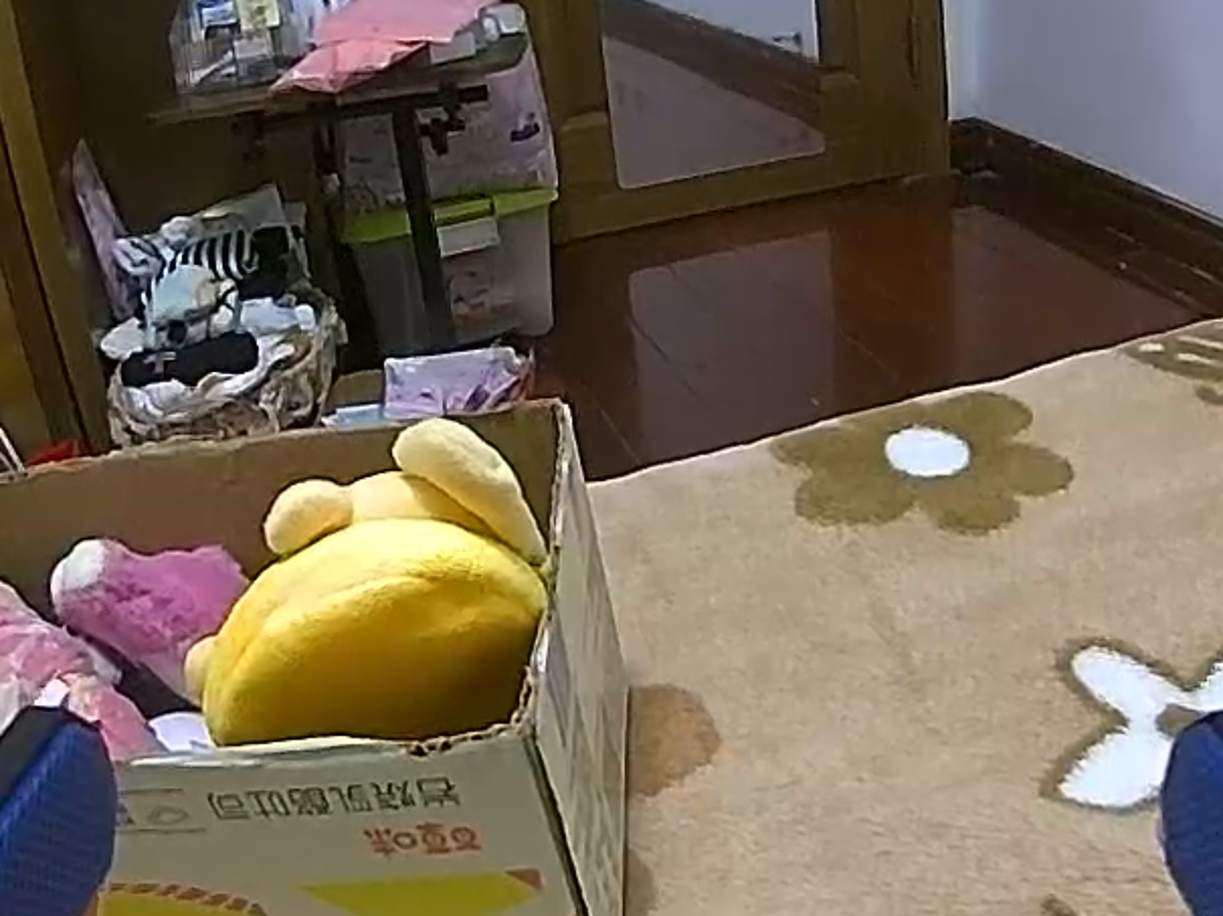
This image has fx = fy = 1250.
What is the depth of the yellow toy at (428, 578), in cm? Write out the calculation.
Real size ≈ 6.3 cm
Edges: (248, 585), (539, 575)
Size in the image = √((539 - 248)² + (585 - 575)²) = 291 px
Distance from the camera = focal length · real size / size in the image = 1250 · 6.3 / 291 = 27.1 cm
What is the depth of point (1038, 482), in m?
0.48
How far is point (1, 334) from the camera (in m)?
1.37
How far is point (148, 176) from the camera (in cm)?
151.2
